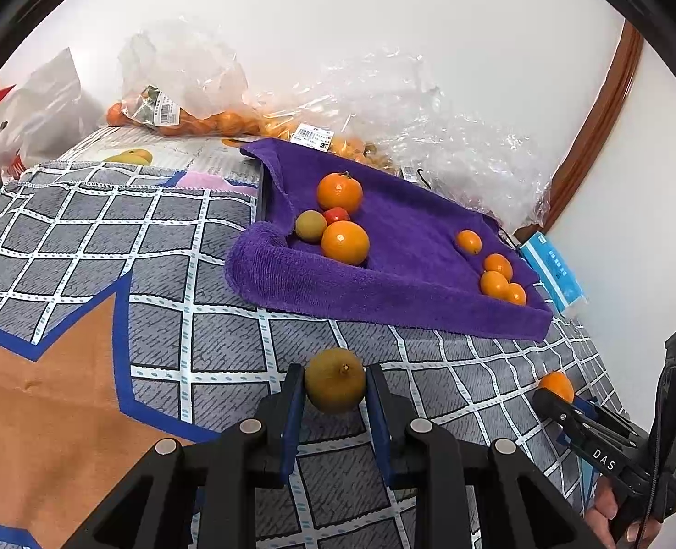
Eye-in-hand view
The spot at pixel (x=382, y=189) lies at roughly 0.342 m from the camera.
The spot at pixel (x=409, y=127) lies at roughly 0.409 m from the camera.
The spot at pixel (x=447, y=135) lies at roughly 0.395 m from the camera.
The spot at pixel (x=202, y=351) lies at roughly 0.119 m from the camera.
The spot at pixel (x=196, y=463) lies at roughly 0.058 m from the camera.
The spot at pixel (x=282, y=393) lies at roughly 0.092 m from the camera.
